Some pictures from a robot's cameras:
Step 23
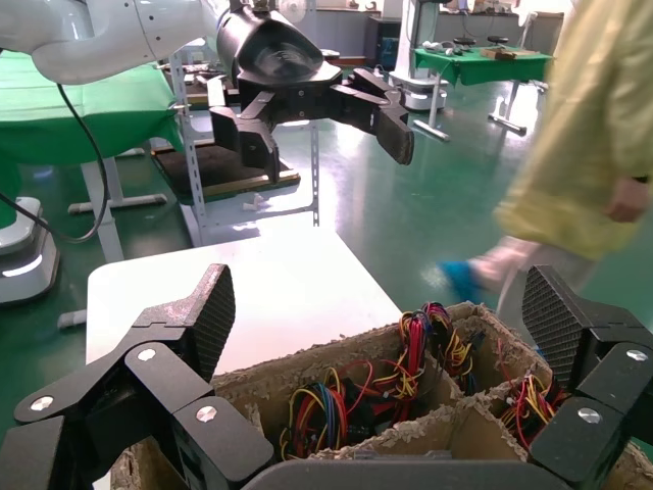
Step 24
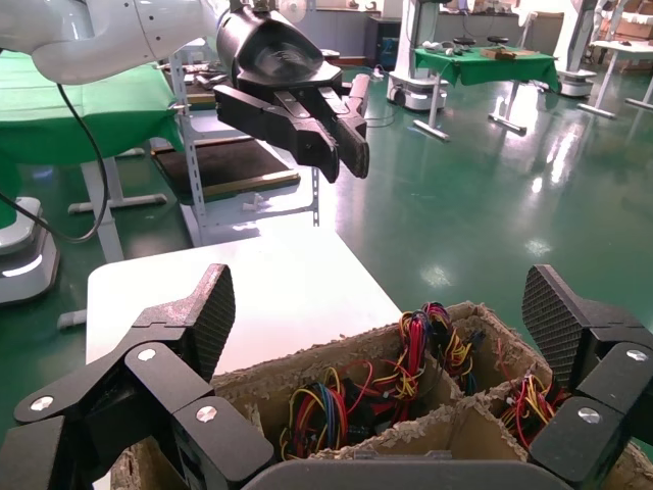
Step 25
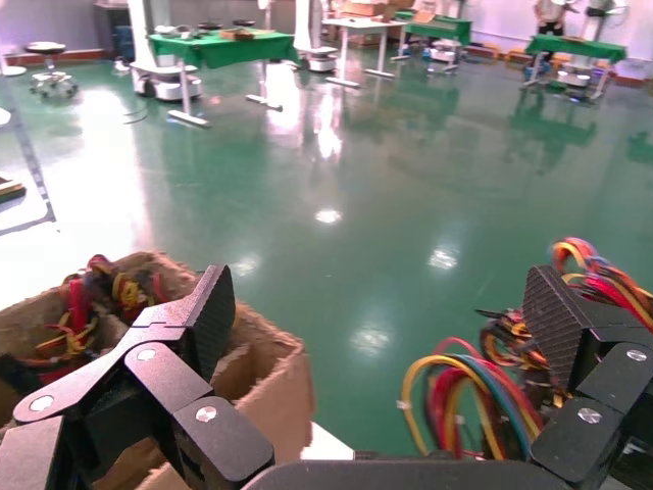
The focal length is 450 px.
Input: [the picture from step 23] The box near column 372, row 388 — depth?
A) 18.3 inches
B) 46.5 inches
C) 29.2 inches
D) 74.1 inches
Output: A) 18.3 inches
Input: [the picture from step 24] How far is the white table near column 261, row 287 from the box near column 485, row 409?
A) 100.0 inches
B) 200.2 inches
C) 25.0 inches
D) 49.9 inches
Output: C) 25.0 inches
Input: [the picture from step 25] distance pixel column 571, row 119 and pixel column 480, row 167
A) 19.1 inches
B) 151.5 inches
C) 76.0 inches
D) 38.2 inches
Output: C) 76.0 inches
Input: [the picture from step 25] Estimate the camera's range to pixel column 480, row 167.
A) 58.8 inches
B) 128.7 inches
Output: B) 128.7 inches
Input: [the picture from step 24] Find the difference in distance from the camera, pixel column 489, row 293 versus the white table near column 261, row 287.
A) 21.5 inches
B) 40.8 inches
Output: B) 40.8 inches
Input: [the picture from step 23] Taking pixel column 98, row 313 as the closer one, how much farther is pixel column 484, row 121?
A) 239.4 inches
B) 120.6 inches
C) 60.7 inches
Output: B) 120.6 inches
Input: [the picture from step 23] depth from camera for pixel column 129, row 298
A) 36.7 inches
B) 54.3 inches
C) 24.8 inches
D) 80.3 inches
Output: A) 36.7 inches
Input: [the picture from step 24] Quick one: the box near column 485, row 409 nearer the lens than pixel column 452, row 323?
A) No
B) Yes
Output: B) Yes
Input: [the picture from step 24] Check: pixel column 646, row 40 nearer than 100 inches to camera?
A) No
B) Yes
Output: A) No
